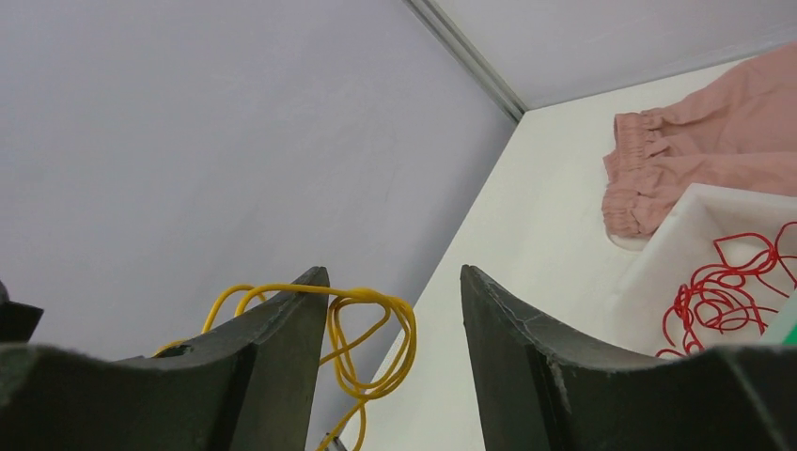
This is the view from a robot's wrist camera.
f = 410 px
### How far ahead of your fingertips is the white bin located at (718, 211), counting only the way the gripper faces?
About 15.9 centimetres, forward only.

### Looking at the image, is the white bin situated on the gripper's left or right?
That's right.

